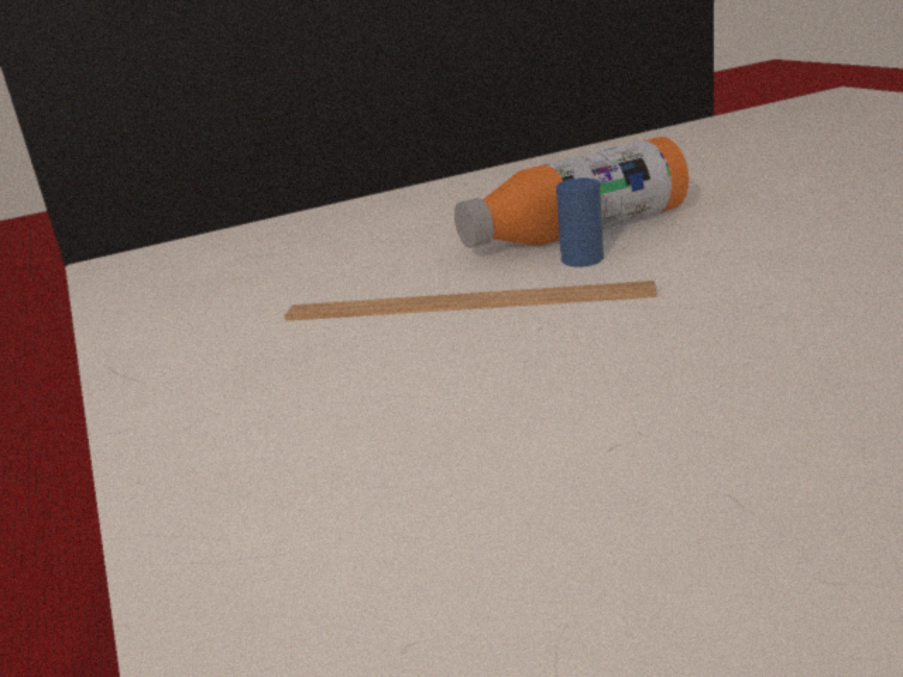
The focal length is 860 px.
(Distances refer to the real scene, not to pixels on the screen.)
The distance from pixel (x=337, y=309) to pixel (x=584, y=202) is 16.0 cm.
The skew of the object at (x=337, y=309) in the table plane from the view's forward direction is 80 degrees.
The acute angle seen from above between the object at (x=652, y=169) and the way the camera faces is 67 degrees.
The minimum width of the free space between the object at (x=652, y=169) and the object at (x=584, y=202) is 0.9 cm.
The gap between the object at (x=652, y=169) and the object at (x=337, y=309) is 5.3 cm.
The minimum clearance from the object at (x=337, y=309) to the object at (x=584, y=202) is 3.9 cm.
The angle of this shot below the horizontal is 24 degrees.
